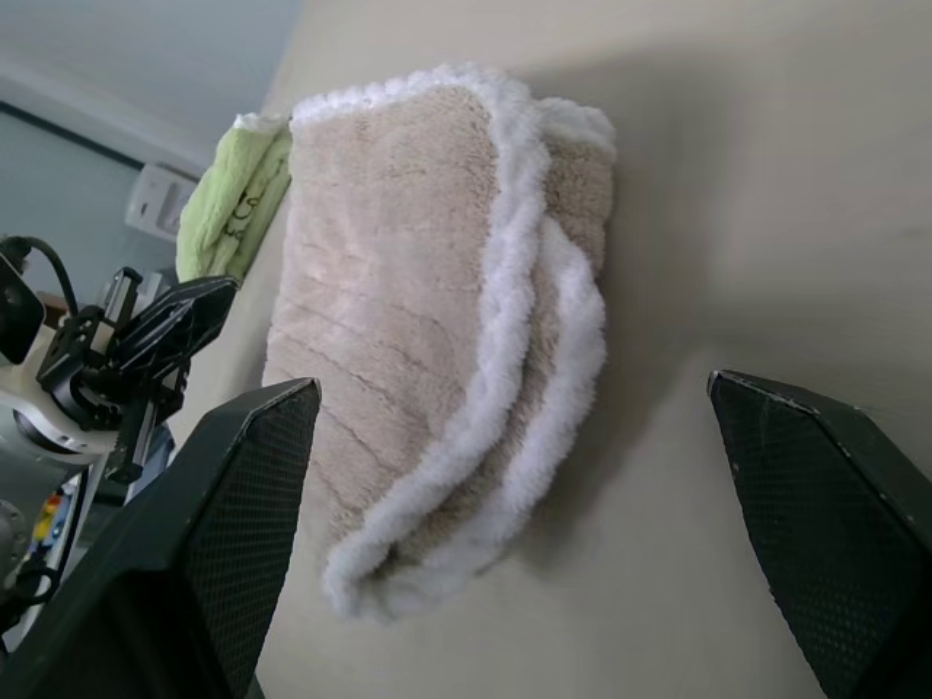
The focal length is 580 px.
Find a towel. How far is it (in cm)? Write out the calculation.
Location: (439, 302)
Opposite edges: (407, 613), (467, 66)
Span in pixels = √((467 - 407)² + (613 - 66)²) = 550 px
Actual span ≈ 11.9 cm
Distance = focal length · actual span / span in pixels = 580 · 11.9 / 550 = 12.5 cm
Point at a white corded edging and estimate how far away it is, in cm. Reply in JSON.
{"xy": [506, 299], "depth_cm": 10.4}
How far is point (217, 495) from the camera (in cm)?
6.2
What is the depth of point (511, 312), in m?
0.103
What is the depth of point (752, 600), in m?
0.087
